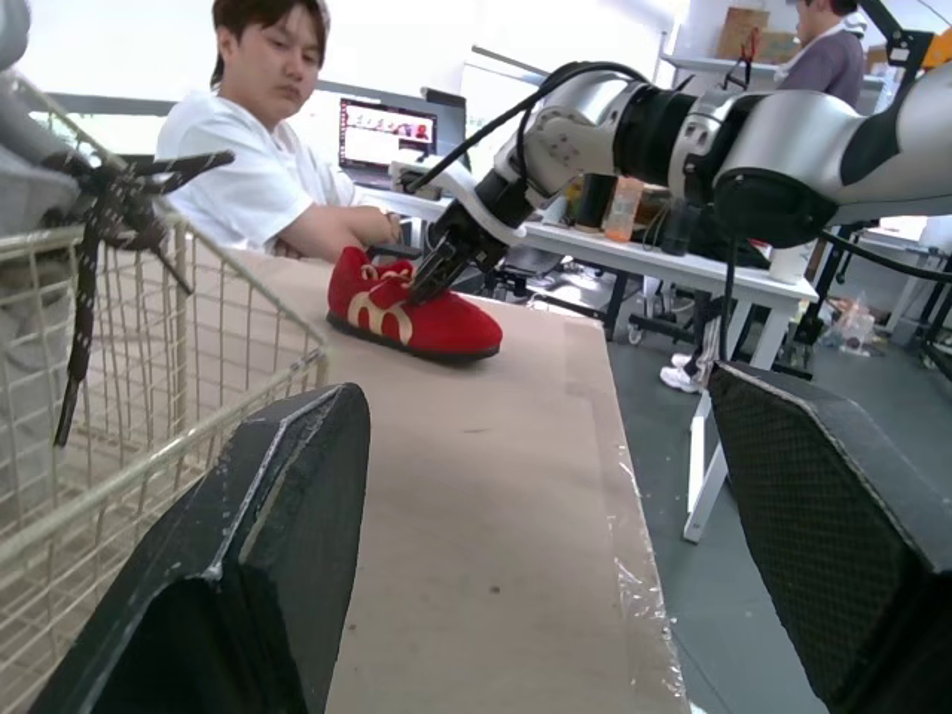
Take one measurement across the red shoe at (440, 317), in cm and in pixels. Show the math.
True size: about 15.6 cm
Edges: (330, 282), (501, 337)
Apparent size = sqrt((501 - 330)^2 + (337 - 282)^2) = 180 px
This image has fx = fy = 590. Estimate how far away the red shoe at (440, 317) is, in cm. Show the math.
Distance from the camera = focal length * true size / apparent size = 590 * 15.6 / 180 = 51.1 cm
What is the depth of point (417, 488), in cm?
33.8
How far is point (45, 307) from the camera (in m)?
0.181
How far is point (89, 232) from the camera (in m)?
0.171
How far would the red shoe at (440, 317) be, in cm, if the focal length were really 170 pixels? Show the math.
Distance from the camera = focal length * true size / apparent size = 170 * 15.6 / 180 = 14.7 cm
